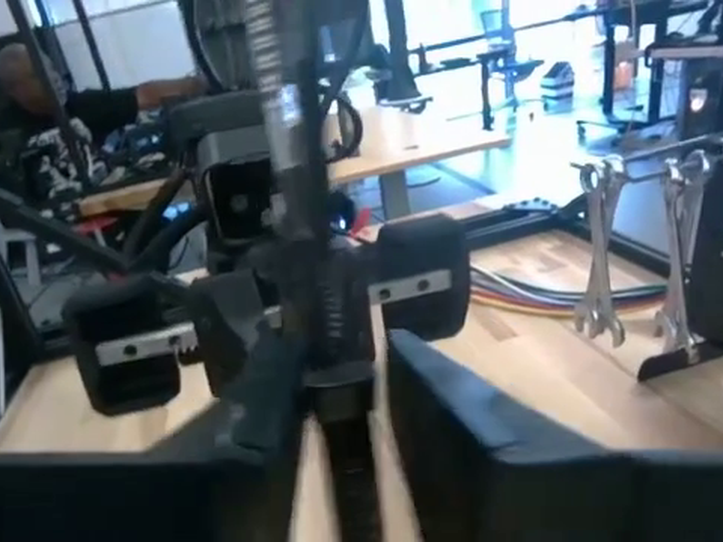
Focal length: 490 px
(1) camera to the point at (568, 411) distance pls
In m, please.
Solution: roughly 0.400 m
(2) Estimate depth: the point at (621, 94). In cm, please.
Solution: roughly 400.1 cm
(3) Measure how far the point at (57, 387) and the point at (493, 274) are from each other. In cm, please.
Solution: roughly 52.2 cm
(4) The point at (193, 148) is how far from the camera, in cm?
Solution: roughly 25.2 cm
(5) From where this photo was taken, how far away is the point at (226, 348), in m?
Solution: roughly 0.195 m
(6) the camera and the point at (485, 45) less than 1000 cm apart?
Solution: yes
